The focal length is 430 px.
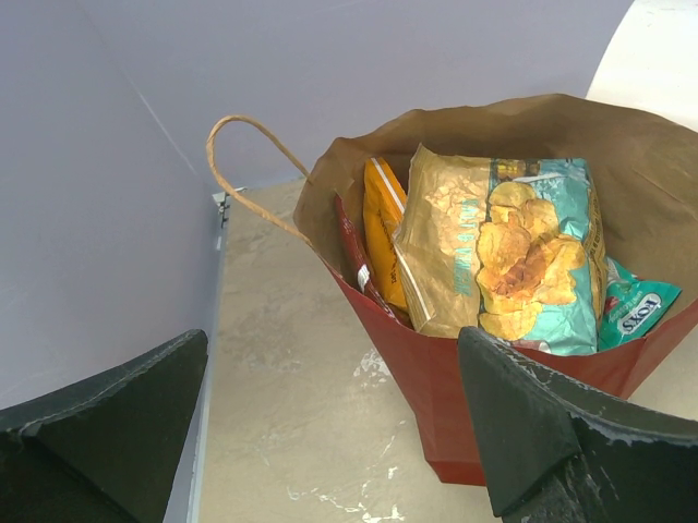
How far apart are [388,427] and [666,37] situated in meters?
0.446

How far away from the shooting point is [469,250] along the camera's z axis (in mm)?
327

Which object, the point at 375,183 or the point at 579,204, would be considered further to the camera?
the point at 375,183

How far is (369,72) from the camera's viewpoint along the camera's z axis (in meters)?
0.592

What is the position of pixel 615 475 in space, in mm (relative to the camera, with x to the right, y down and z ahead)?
(39, 31, 62)

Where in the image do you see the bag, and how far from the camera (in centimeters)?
(436, 398), 28.8 centimeters

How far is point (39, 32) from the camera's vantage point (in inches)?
16.59

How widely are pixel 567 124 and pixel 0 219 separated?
18.48 inches

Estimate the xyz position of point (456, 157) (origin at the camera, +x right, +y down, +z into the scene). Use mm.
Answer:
(90, -95, 374)

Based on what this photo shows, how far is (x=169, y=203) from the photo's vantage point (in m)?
0.606

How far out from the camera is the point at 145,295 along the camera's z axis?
50.7 centimetres

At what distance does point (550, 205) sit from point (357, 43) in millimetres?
370

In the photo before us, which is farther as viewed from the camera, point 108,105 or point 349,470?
point 108,105

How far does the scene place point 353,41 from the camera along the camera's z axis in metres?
0.557

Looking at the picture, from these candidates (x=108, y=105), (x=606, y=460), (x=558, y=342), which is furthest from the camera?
(x=108, y=105)

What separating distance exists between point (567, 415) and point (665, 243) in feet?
1.166

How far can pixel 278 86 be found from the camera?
59.6 centimetres

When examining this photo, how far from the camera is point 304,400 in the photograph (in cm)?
50.2
